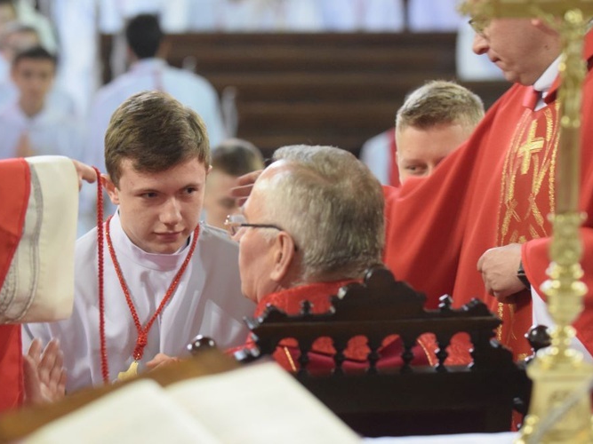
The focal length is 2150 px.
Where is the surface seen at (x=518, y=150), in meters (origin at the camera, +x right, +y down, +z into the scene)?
(0.60, -0.19, 5.82)

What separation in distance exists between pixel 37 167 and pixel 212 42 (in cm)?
1651

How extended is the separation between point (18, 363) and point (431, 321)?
1210 mm

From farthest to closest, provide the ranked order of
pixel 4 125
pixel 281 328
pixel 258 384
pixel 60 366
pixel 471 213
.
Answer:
pixel 4 125 → pixel 471 213 → pixel 60 366 → pixel 281 328 → pixel 258 384

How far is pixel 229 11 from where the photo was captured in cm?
2211

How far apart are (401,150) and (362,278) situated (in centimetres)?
241

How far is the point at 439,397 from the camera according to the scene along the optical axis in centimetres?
399

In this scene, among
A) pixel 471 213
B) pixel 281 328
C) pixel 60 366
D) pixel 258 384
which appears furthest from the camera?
pixel 471 213

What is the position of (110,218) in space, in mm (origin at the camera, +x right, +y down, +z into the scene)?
(-520, -11, 6033)

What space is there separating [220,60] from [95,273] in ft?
48.7

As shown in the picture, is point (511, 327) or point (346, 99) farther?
point (346, 99)

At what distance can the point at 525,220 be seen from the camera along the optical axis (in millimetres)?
5707

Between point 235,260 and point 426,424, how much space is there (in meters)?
1.90

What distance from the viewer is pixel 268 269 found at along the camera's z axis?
14.9 feet

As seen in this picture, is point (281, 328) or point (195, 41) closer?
point (281, 328)

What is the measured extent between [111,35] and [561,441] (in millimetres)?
18119

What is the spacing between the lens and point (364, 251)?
4.38 m

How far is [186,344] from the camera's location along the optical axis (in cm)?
570

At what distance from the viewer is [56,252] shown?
473 centimetres

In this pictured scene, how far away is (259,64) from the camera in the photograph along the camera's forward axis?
68.1ft

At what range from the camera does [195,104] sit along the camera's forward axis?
16.7m

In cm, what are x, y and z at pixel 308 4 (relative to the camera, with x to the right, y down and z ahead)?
(13, -225, 2229)

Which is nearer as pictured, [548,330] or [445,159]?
[548,330]
